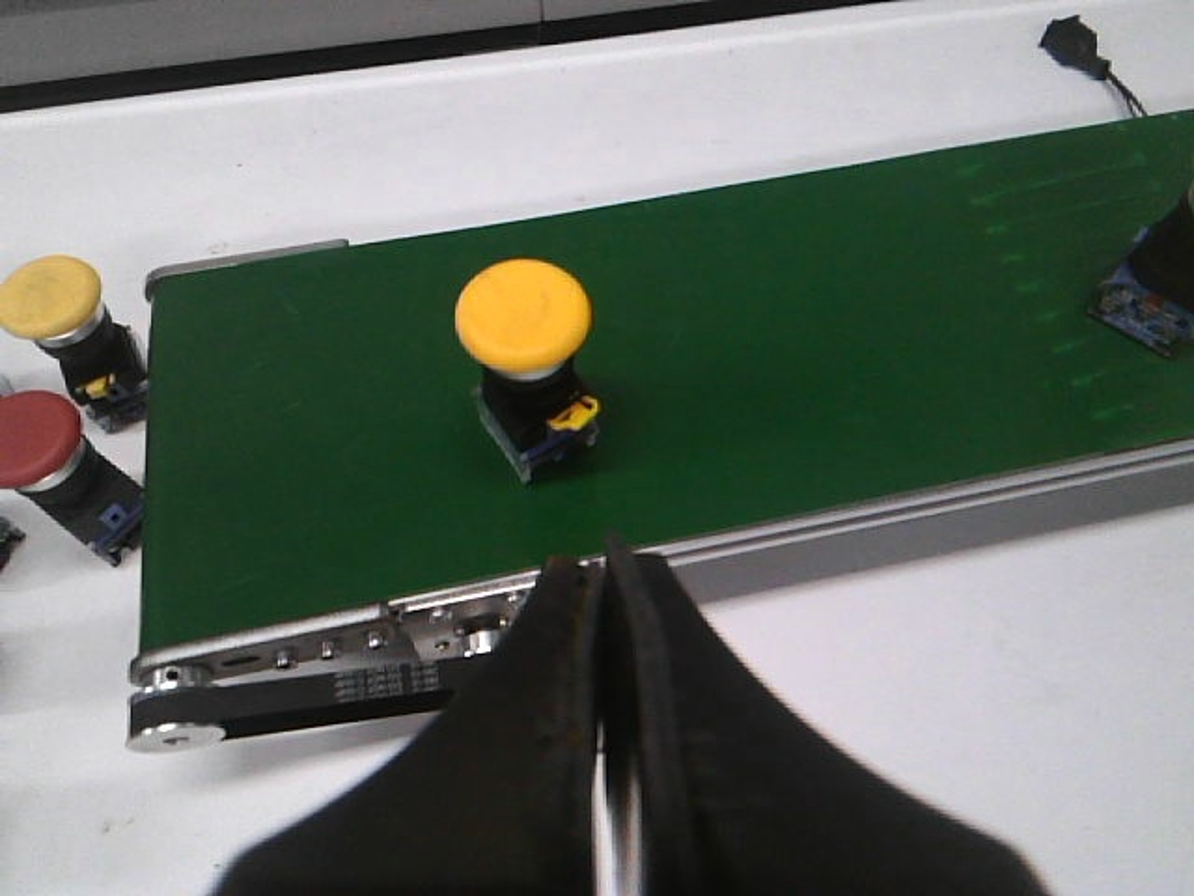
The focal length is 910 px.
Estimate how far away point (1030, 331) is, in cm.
34.2
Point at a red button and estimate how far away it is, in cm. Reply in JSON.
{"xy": [40, 420], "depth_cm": 31.8}
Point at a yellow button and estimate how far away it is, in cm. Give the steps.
Location: (525, 316)
Edge pixels: (456, 316), (590, 316)
Apparent size = 590 − 456 = 134 px
Actual size ≈ 3.8 cm
Distance = focal length × actual size ÷ apparent size = 910 × 3.8 ÷ 134 = 25.8 cm
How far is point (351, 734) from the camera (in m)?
0.34
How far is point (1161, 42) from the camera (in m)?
0.52
